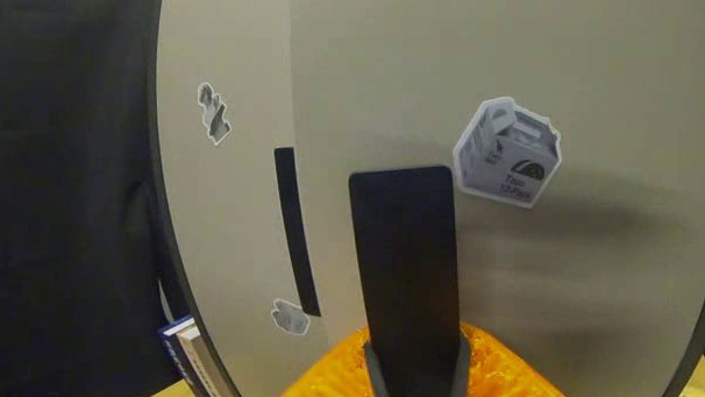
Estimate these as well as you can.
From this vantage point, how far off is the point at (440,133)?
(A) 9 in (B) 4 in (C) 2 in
(B) 4 in
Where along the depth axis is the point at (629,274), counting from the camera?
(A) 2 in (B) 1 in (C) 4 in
(C) 4 in
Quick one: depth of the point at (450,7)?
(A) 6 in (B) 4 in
(B) 4 in
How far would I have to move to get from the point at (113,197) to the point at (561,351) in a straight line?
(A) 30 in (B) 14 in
(A) 30 in
